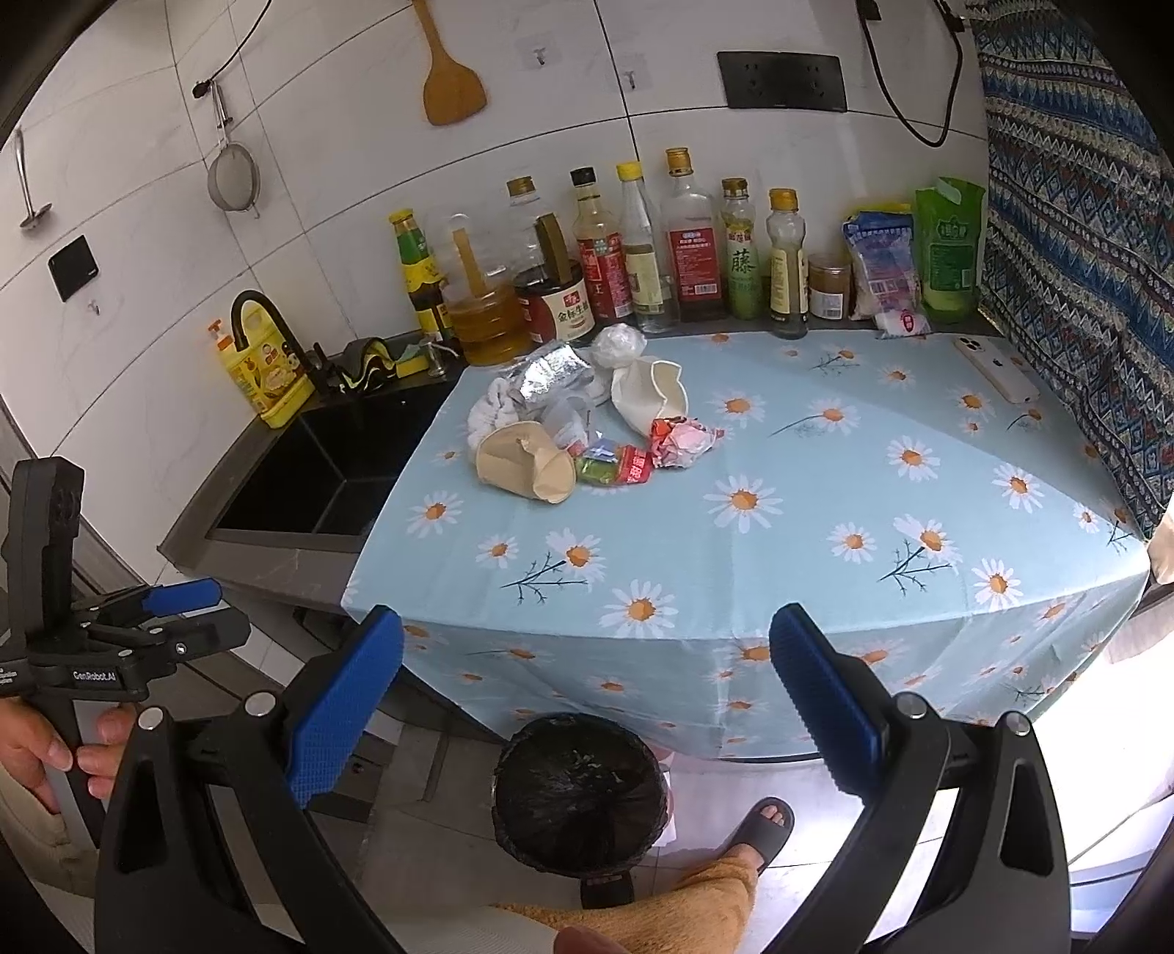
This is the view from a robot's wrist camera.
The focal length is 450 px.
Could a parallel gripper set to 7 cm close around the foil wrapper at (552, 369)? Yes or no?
Yes.

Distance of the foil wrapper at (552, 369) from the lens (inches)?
17.2 in.

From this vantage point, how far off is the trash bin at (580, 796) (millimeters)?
613 mm.

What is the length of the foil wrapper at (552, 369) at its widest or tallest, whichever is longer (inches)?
3.0 in.

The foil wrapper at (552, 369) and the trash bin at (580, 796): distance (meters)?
0.648 m.

